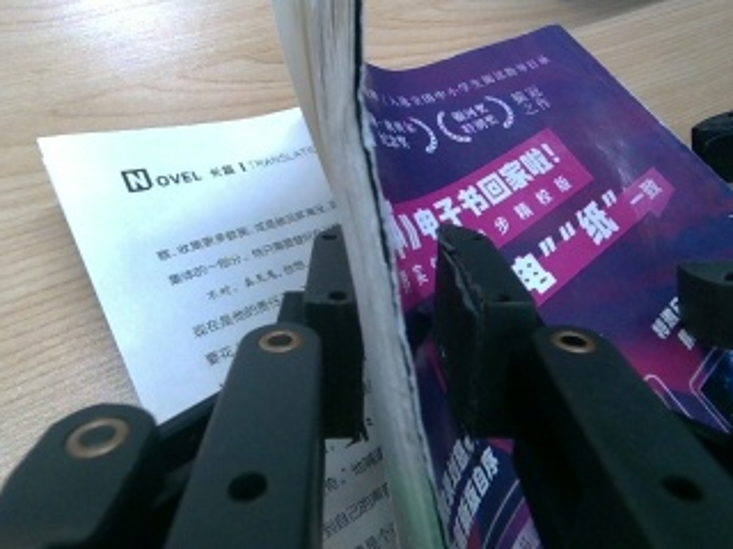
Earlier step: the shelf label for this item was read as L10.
> The surface at x=621, y=305 is further than the surface at x=637, y=387 by how much? [inches]
2.8 in
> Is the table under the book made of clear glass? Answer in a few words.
No, it looks like pale wood.
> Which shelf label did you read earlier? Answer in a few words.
L10
> Camera-to-white printed page near x=214, y=241 range? [inches]
5.2 in
> Please tell me whether the surface at x=5, y=460 or the purple cover near x=569, y=195 is farther from the camera.
The purple cover near x=569, y=195
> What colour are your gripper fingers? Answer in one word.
Black
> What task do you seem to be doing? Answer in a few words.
Turning the pages of a book
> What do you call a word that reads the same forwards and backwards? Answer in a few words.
A palindrome
> I'd like to know the distance between the white printed page near x=214, y=241 and the surface at x=498, y=335. [inches]
3.3 in
